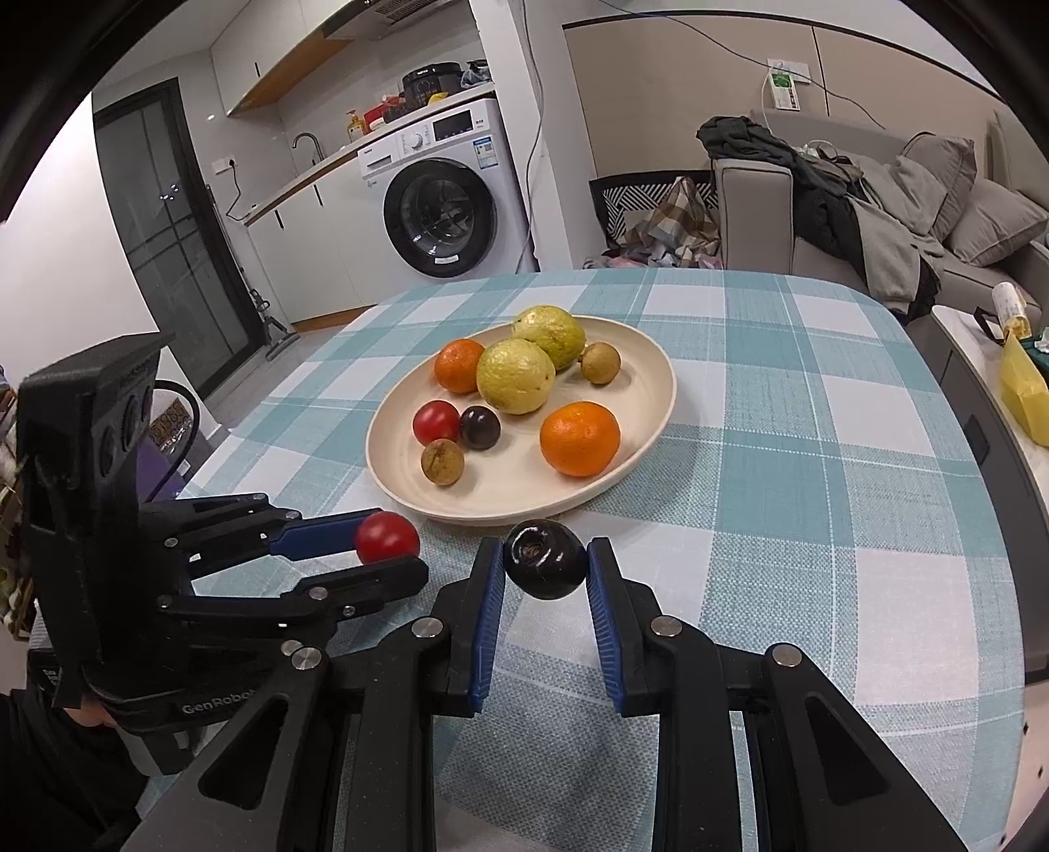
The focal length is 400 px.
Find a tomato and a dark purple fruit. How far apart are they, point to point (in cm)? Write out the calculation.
Tomato: pixel (387, 536), depth ~ 16.7 cm
Dark purple fruit: pixel (546, 569), depth ~ 11.7 cm
Gap in the image plane ~ 7.0 cm
Depth gap = 16.7 - 11.7 = 5.0 cm
Distance = sqrt(gap in the image plane**2 + depth gap**2) = sqrt(7.0**2 + 5.0**2) = 8.6 cm
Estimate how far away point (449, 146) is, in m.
1.125
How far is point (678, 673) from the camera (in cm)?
6.5
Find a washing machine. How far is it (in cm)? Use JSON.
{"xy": [440, 217], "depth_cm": 143.5}
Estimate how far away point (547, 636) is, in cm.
16.3
